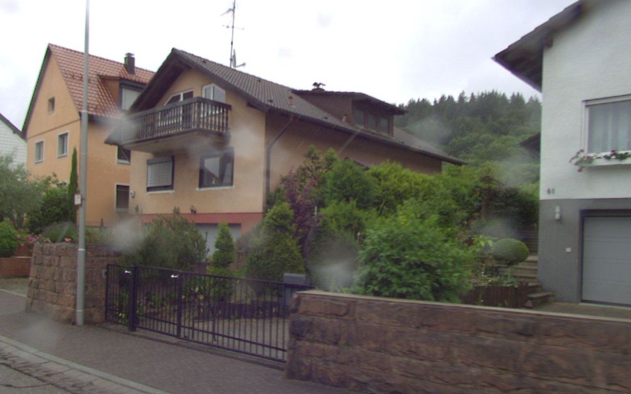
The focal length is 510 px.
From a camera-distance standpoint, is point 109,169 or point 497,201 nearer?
point 497,201

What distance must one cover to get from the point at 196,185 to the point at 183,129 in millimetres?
2562

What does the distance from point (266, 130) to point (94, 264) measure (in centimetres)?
920

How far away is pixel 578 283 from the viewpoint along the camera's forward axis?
12548mm

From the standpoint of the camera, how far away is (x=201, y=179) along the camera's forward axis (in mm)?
19314

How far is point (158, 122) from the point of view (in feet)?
61.6

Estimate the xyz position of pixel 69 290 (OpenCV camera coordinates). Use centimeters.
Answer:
(-453, 166, 889)

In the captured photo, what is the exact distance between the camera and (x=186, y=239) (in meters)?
10.6

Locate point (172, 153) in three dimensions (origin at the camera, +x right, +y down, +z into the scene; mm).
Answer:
(-5844, -1758, 20534)

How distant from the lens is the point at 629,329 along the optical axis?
9.47 meters

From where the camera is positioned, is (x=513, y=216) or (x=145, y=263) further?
(x=513, y=216)

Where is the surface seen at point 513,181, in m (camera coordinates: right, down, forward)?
(6.56, -0.50, 18.25)

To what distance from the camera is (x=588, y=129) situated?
1278cm

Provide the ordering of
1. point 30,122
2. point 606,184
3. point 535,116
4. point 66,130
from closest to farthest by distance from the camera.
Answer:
1. point 606,184
2. point 535,116
3. point 66,130
4. point 30,122

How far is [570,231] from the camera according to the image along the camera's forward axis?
1272 cm

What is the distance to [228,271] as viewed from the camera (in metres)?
9.86

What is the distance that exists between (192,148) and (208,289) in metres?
9.95

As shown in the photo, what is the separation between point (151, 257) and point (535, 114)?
972cm

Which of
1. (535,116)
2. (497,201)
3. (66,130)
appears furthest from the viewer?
(66,130)

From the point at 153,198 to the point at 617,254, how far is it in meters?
16.3

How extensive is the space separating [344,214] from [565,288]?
17.5 feet

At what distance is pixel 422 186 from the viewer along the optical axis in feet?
55.0

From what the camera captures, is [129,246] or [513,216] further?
[513,216]
